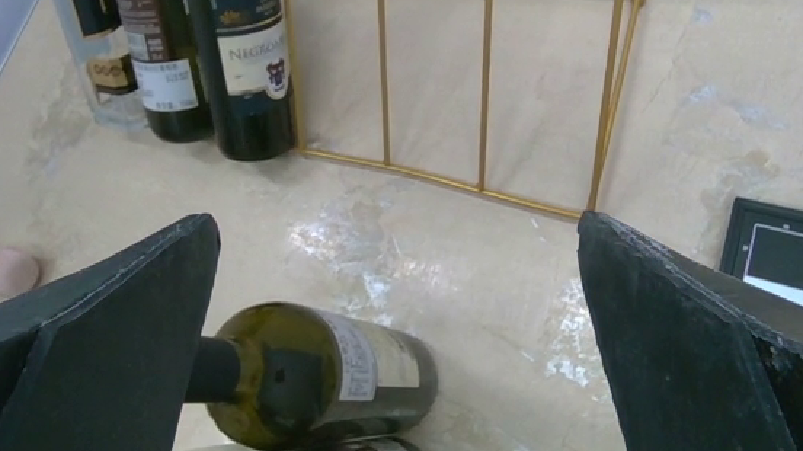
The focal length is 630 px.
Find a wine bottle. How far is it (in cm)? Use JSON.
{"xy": [312, 377], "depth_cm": 30.5}
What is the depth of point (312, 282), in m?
0.539
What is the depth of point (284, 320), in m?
0.317
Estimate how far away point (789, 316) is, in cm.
9.0
